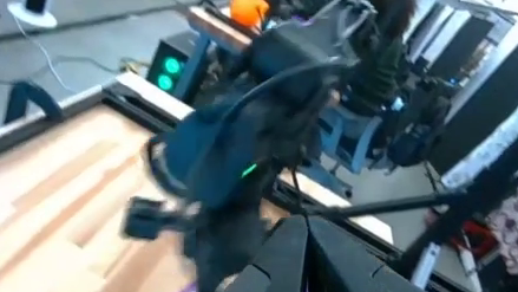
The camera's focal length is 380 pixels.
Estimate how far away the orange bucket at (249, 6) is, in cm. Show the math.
True span ≈ 17.9 cm
Edge pixels: (231, 0), (263, 16)
Span in the image = √((263 - 231)² + (16 - 0)²) = 36 px
Depth = focal length × true span / span in the image = 380 × 17.9 / 36 = 188.9 cm
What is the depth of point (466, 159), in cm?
375.6
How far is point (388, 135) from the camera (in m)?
2.157
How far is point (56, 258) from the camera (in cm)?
47.4
